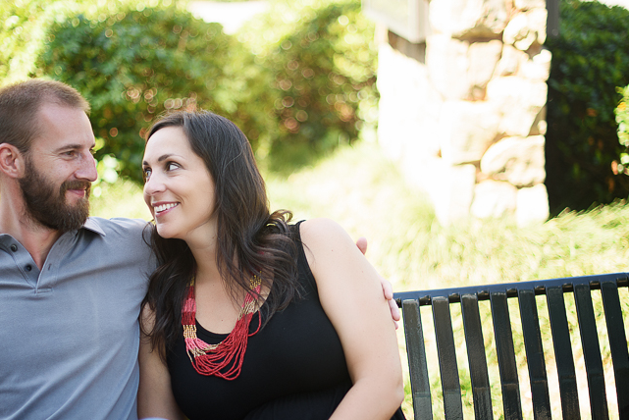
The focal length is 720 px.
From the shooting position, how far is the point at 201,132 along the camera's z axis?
7.28 feet

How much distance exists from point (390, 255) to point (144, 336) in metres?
2.34

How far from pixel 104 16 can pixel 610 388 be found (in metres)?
4.44

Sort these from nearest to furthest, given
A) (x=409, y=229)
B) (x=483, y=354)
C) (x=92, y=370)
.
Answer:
(x=92, y=370) < (x=483, y=354) < (x=409, y=229)

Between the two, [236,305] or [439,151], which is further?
[439,151]

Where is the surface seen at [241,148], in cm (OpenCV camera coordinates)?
(-23, -19, 227)

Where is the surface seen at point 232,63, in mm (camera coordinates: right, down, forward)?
(-792, -1409, 6914)

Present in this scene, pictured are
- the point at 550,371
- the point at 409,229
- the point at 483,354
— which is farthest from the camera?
the point at 409,229

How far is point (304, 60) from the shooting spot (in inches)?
295

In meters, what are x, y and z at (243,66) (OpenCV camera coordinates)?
(-0.70, -1.42, 7.10)

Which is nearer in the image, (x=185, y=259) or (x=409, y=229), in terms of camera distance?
(x=185, y=259)

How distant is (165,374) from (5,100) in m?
1.00

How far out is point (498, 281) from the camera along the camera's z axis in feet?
13.0

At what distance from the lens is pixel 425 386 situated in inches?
97.3

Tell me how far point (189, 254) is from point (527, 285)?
1167 millimetres

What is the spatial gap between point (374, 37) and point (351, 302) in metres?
5.70

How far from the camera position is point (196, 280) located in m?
2.28

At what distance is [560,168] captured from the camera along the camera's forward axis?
504 centimetres

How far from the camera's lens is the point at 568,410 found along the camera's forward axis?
252 cm

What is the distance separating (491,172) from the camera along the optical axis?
4389 millimetres

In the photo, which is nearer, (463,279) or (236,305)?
(236,305)

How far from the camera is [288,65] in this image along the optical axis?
747 centimetres

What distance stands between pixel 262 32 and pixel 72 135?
5378mm
